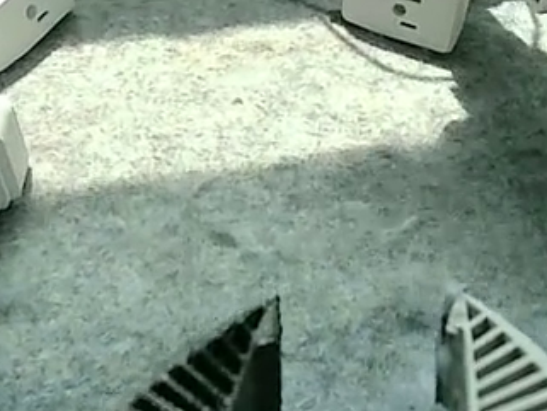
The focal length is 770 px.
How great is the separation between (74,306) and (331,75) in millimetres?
135

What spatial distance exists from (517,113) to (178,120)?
0.130 meters

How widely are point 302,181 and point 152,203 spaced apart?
2.01 inches

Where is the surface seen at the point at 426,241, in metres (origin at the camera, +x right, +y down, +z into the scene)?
(0.050, 0.012, 0.250)

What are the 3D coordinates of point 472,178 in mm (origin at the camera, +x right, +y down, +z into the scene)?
(71, -10, 270)

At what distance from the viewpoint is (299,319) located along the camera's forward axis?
0.229 m

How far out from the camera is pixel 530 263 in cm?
24.7

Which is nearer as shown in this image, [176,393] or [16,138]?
[176,393]

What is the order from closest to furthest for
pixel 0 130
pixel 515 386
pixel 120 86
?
pixel 515 386 < pixel 0 130 < pixel 120 86

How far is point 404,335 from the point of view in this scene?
0.227m

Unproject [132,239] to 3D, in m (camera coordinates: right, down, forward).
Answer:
(-0.044, 0.011, 0.244)

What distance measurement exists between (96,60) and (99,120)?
3.3 centimetres

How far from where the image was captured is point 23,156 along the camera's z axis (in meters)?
0.251

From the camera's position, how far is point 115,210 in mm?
252

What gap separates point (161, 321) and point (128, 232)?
1.36 inches

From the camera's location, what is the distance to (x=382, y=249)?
24.7 cm

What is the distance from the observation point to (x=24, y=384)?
21.1 centimetres

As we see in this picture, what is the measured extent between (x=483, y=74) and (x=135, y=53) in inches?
5.46

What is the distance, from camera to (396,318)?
0.230 m

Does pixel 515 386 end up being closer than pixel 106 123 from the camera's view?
Yes

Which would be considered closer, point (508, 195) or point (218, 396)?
point (218, 396)

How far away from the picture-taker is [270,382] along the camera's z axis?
124 millimetres

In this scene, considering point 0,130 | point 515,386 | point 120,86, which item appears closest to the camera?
point 515,386
